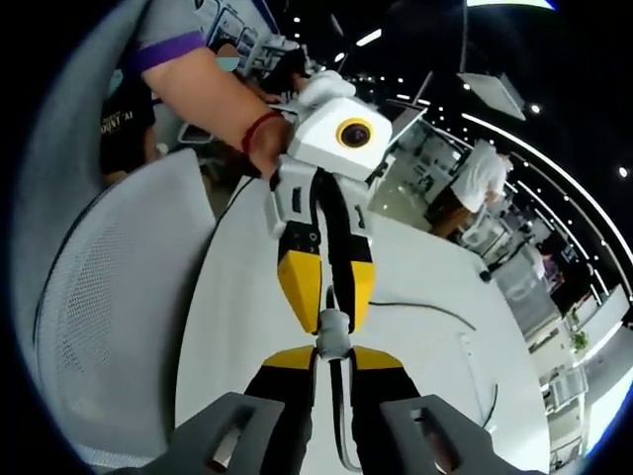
Input: The gland at (x=334, y=334) — depth? Give it in mm. Leave out the unit.
Output: 108
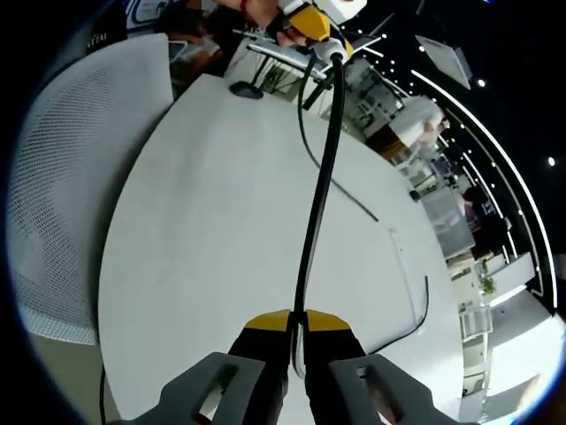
Input: The spot at pixel (x=365, y=120) — depth? Give it in mm. Leave out the unit.
Output: 3791
